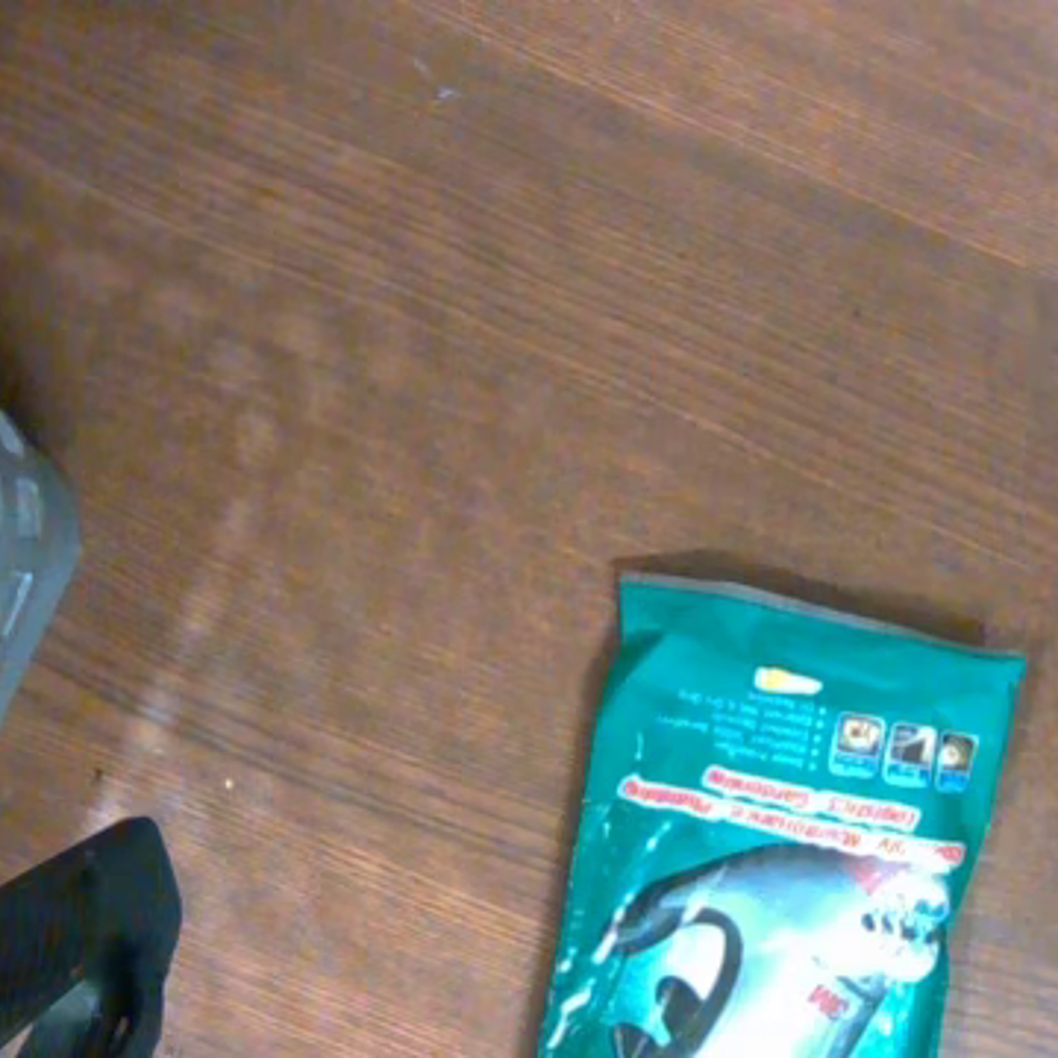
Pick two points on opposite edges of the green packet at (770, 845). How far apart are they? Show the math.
Actual span ≈ 12.8 cm
Endpoints: (583, 811), (968, 881)
Span in the image = √((968 - 583)² + (881 - 811)²) = 391 px
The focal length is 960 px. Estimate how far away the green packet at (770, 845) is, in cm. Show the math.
Distance from the camera = focal length × actual span / span in the image = 960 × 12.8 / 391 = 31.4 cm
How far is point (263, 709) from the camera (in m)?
0.327
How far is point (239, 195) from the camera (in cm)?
34.3
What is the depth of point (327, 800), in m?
0.326
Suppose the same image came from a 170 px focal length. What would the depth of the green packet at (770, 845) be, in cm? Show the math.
Distance from the camera = focal length × actual span / span in the image = 170 × 12.8 / 391 = 5.6 cm
